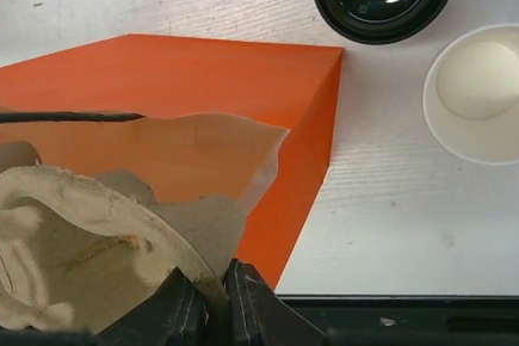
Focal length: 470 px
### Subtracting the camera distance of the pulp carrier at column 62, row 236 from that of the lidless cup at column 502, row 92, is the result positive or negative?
positive

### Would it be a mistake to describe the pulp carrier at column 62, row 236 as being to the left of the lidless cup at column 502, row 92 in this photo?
no

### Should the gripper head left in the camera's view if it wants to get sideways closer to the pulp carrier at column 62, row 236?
yes

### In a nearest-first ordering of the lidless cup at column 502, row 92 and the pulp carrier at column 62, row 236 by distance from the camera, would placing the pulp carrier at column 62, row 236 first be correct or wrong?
correct

